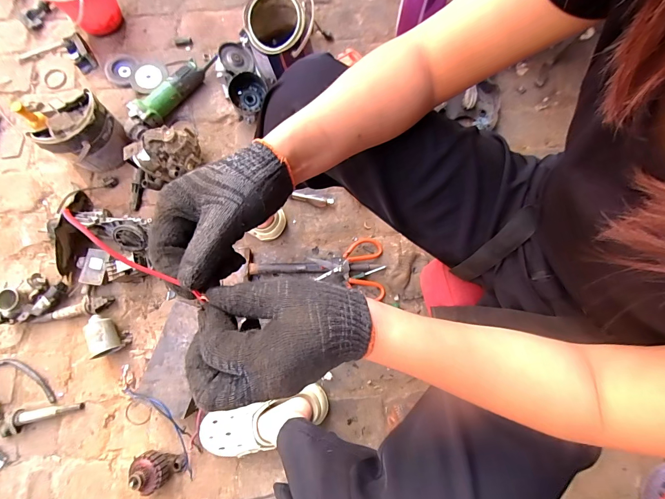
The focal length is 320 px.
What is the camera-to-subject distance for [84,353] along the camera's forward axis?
0.75 meters

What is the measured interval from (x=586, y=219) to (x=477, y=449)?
288 mm

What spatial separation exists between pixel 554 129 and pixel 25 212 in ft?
4.56

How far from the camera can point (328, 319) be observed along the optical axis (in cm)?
22.7

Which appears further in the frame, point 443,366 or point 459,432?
point 459,432

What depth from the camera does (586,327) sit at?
36.4 centimetres

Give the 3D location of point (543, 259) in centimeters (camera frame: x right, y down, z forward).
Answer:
(24.6, 1.2, 37.9)

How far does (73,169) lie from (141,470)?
0.72 metres

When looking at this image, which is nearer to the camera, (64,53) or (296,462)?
(296,462)

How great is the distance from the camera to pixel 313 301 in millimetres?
230

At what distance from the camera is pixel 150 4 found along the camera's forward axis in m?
0.91

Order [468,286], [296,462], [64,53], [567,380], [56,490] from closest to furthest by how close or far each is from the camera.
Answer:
[567,380], [296,462], [468,286], [56,490], [64,53]

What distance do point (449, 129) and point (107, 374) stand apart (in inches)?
33.97

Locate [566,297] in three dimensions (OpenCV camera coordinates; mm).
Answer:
(263, 54, 365)

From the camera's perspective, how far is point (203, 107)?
0.87 m

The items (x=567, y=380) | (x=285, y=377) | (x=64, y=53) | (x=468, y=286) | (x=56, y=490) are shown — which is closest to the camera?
(x=285, y=377)

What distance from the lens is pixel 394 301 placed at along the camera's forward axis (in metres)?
0.79

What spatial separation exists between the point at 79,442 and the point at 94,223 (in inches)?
19.04

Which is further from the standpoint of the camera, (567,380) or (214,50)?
(214,50)

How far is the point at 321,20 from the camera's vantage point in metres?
0.95

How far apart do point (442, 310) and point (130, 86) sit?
96.9 cm

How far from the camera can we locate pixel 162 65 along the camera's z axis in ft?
2.87

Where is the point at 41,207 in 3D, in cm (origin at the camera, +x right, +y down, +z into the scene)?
(-73.4, -10.7, 81.8)
